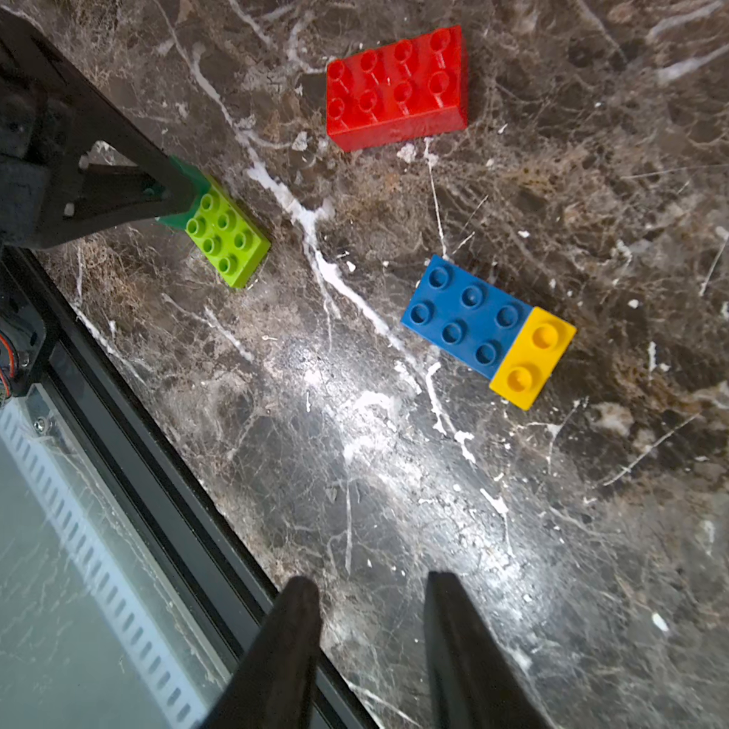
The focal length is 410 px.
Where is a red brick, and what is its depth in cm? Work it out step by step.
Pixel: (396, 83)
Endpoints: (326, 103), (468, 76)
Apparent span = sqrt((468 - 326)^2 + (103 - 76)^2) = 145 px
True span: about 6.4 cm
Distance = focal length * true span / apparent span = 410 * 6.4 / 145 = 18.1 cm
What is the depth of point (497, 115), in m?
0.184
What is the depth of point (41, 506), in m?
0.319
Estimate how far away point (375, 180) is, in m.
0.207
